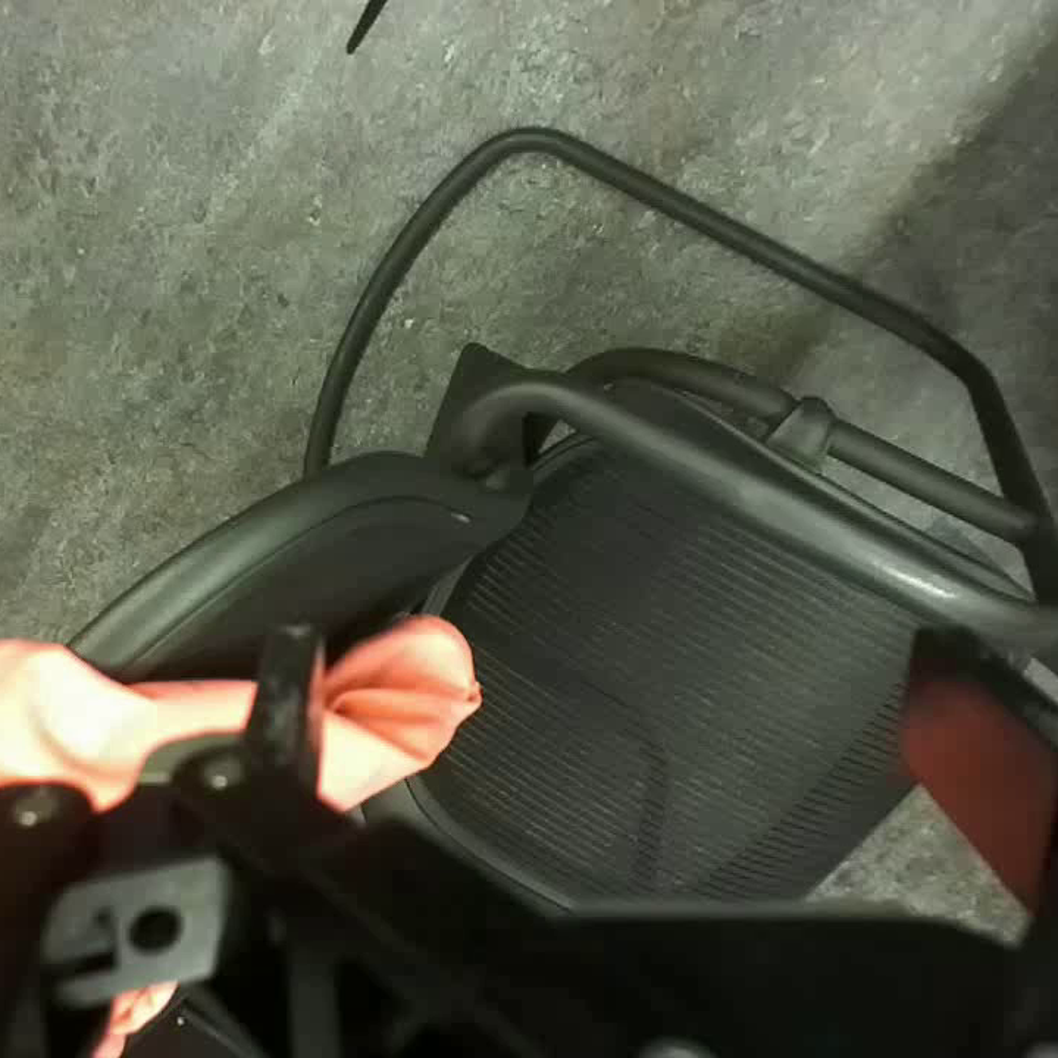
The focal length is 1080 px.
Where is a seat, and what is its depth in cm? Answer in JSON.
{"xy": [689, 600], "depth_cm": 87.1}
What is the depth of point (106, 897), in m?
0.11
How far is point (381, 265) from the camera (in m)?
1.24
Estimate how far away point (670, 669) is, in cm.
90.4
